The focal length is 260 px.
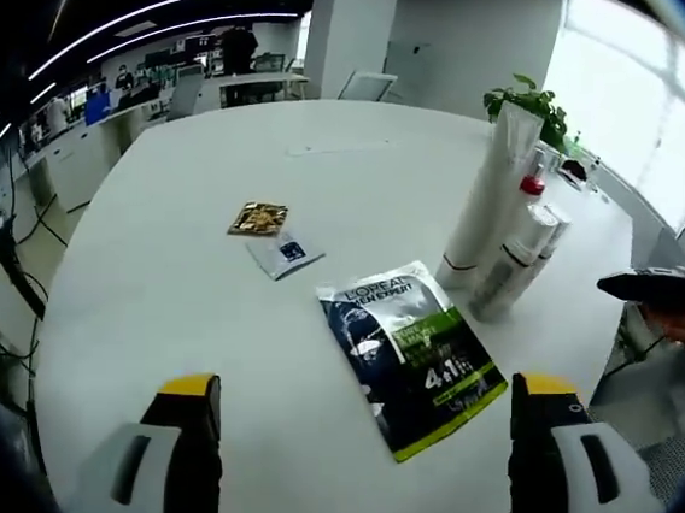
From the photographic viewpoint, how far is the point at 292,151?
0.47m

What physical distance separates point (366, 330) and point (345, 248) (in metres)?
0.10

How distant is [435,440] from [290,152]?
503 mm

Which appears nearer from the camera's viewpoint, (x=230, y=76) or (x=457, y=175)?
(x=457, y=175)

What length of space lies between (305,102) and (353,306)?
3.080ft

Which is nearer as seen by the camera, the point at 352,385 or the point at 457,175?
the point at 352,385

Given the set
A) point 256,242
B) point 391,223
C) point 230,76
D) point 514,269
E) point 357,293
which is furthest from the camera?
point 230,76

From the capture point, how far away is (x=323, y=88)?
235.4cm

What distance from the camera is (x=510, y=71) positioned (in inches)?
62.35

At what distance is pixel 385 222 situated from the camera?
323 mm

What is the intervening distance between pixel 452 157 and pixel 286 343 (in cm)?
58.8

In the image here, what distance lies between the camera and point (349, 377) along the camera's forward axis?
0.18 m

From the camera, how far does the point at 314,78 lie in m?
2.38

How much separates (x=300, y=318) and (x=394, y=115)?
898mm

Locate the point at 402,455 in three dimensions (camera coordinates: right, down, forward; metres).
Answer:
(0.038, 0.137, 0.132)

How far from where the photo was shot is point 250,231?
0.29m

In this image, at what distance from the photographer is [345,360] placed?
0.19 m

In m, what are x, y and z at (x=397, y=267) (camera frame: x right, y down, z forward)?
(0.058, 0.012, 0.265)

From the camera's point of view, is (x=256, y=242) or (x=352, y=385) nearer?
(x=352, y=385)

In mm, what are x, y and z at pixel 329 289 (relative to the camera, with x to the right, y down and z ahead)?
(-12, 31, 237)

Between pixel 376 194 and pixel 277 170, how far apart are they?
0.17m

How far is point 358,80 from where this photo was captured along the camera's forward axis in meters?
0.98

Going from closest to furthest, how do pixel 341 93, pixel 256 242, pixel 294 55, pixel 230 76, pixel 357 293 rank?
pixel 357 293 → pixel 256 242 → pixel 341 93 → pixel 230 76 → pixel 294 55
